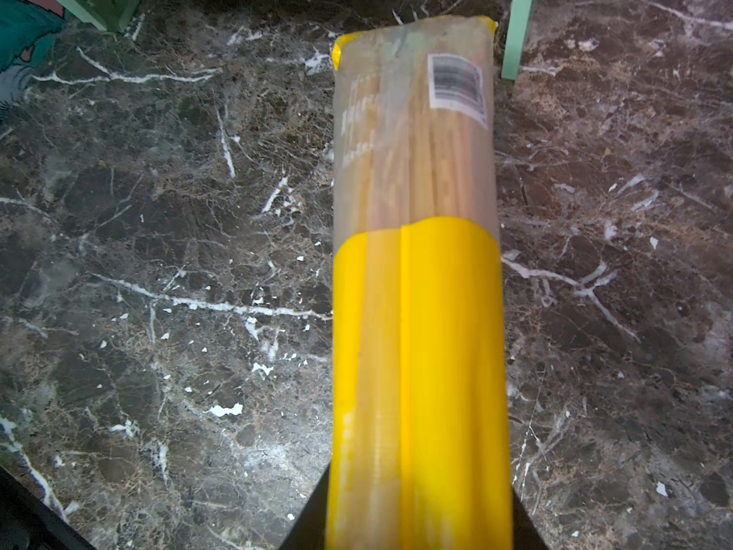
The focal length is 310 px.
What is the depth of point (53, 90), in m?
0.394
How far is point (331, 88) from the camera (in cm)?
31.6
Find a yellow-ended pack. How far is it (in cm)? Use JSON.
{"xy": [420, 470], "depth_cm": 5.9}
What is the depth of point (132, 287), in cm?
30.8
